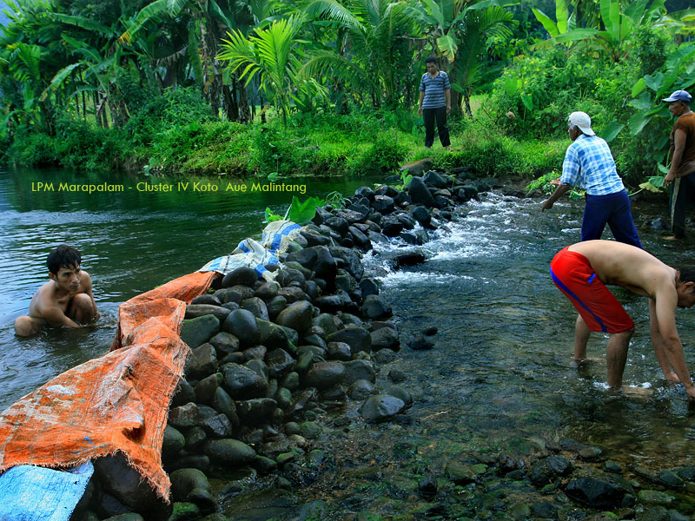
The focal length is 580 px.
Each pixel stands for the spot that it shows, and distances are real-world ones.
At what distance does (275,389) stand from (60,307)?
9.37 feet

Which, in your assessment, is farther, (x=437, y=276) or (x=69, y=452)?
(x=437, y=276)

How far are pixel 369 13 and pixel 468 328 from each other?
14.2m

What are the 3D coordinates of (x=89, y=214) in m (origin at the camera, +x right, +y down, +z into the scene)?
(-5.85, -1.06, 13.24)

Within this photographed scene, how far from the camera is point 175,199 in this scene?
587 inches

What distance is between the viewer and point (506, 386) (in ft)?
14.0

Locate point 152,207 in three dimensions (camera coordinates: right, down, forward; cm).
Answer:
(-459, -126, 1373)

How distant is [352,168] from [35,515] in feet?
45.9

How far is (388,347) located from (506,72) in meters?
13.0

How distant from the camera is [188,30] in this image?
26328mm

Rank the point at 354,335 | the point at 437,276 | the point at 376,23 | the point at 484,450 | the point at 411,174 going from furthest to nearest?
1. the point at 376,23
2. the point at 411,174
3. the point at 437,276
4. the point at 354,335
5. the point at 484,450

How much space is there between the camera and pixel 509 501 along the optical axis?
9.68 ft

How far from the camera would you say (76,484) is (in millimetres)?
2594

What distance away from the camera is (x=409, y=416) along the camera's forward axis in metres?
3.92

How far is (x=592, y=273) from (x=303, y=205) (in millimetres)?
4334

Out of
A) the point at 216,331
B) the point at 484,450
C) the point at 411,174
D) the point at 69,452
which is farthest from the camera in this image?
the point at 411,174

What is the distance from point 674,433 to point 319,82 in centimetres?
2168

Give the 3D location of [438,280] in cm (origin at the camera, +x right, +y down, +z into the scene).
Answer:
(108, 24, 697)

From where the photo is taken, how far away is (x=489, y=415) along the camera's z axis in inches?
153

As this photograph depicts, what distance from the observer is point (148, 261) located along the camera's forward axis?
27.5ft

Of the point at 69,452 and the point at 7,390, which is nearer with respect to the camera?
the point at 69,452

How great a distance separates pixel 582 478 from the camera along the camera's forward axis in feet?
9.80

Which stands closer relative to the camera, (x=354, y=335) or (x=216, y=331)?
(x=216, y=331)
